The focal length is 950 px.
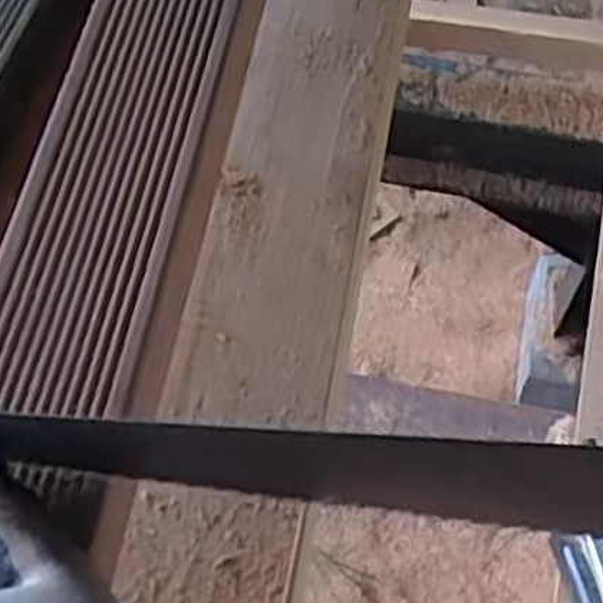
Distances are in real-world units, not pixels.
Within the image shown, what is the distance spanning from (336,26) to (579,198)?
3.182 ft

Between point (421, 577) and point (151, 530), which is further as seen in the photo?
point (421, 577)

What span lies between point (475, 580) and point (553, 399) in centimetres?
39.0

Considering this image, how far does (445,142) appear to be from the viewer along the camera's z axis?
1.412m

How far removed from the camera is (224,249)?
0.508 m

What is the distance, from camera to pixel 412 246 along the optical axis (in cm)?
227.7

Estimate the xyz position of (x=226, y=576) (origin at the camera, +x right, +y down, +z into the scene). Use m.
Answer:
(-0.032, 0.121, 0.436)

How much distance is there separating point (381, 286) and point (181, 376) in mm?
1765

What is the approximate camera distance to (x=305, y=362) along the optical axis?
0.472 meters

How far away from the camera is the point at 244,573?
43.6 cm

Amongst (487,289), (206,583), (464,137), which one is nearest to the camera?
(206,583)

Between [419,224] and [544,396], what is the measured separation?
602 mm

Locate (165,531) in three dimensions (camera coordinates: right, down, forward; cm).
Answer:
(-6.0, 10.3, 44.5)

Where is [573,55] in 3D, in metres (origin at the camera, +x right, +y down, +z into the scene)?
(0.376, -0.340, 1.262)

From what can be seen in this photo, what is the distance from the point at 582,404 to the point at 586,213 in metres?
0.480

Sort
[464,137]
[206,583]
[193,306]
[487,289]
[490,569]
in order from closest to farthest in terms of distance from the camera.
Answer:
[206,583] → [193,306] → [464,137] → [490,569] → [487,289]

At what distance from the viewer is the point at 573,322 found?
183.2 centimetres

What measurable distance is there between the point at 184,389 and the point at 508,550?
1.574 m

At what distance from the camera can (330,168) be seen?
52.9 centimetres

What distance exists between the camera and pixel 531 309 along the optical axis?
6.665ft

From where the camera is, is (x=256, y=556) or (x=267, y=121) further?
(x=267, y=121)

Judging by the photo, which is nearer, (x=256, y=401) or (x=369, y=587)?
(x=256, y=401)

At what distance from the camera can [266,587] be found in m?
0.433
